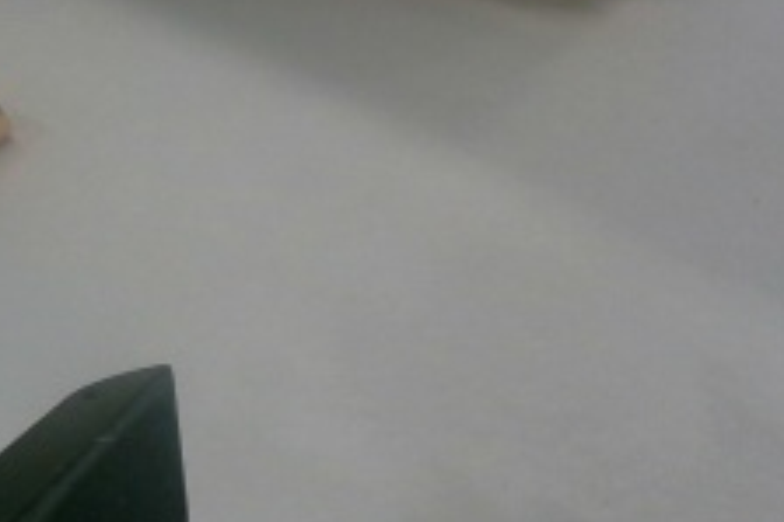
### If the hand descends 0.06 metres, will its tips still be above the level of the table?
Nope

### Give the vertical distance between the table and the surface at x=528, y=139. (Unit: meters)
0.000 metres

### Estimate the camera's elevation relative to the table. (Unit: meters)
0.126 metres

